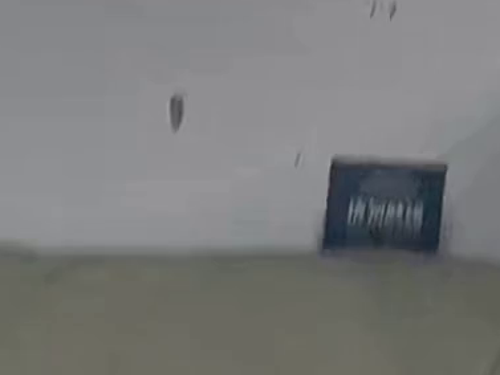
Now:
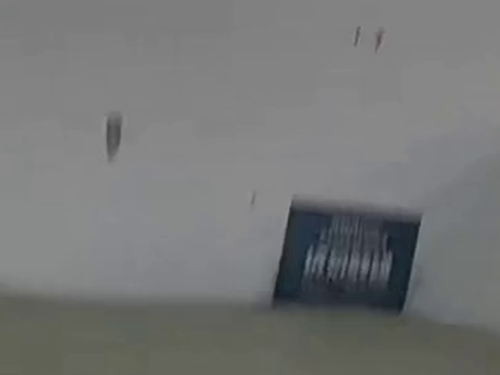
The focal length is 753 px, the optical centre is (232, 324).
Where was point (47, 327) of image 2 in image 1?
[138, 267]
